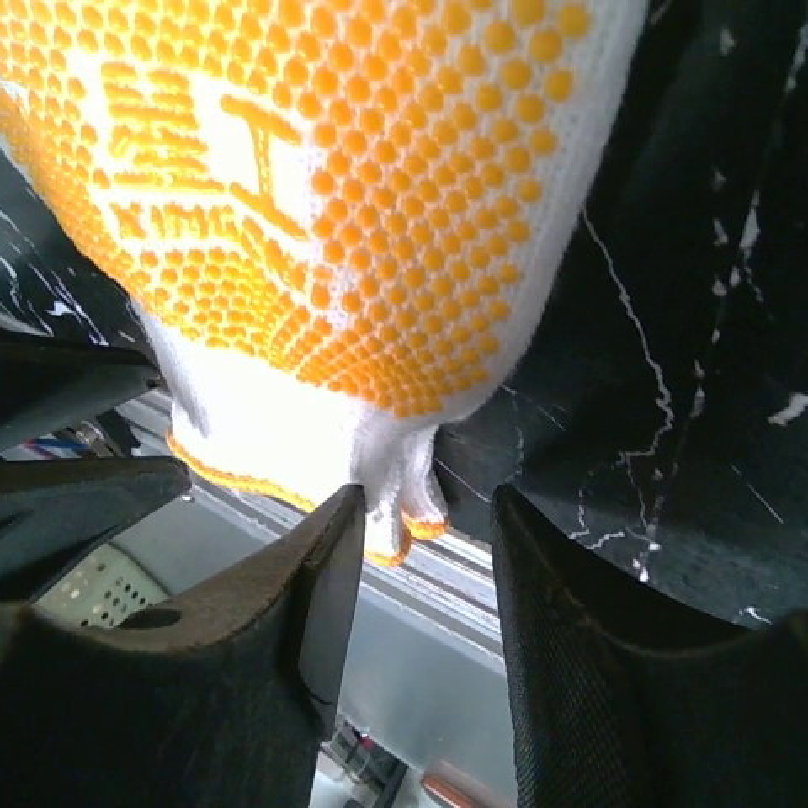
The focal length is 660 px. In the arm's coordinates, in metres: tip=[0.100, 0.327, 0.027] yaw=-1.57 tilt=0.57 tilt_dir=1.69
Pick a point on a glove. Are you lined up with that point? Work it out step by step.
Glove: at (327, 192)
Where the gripper would land: (461, 453)
Offset right in the picture ≈ -0.014 m
Offset up in the picture ≈ 0.076 m
Picture right, in the arm's axes = (cos(yaw), sin(yaw)) = (cos(-1.57), sin(-1.57)) = (0.001, -1.000)
Picture up, in the arm's axes = (-sin(yaw), cos(yaw)) = (1.000, 0.001)
Move = offset right · picture right + offset up · picture up = -0.014 · (0.001, -1.000) + 0.076 · (1.000, 0.001) = (0.076, 0.014) m
Goal = tip + move = (0.100, 0.327) + (0.076, 0.014) = (0.176, 0.341) m
Distance to move = √(0.076² + 0.014²) = 0.077 m
Lined up (within 0.02 m)? 0.077 ≥ 0.02, so no
